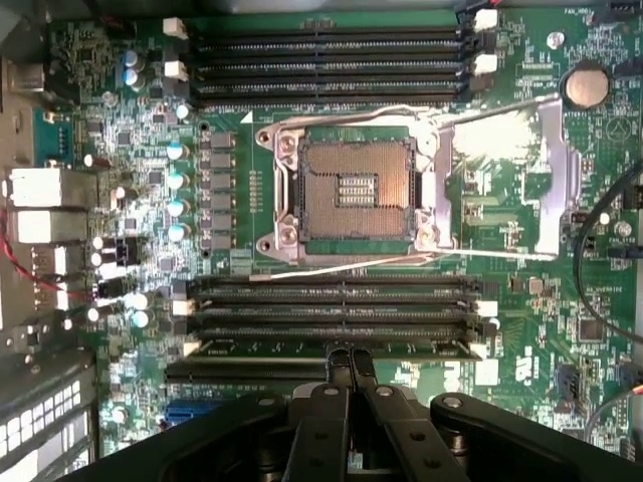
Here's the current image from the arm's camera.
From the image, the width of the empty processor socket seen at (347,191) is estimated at 5.7cm.
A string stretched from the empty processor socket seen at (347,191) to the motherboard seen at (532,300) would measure 11.1cm.
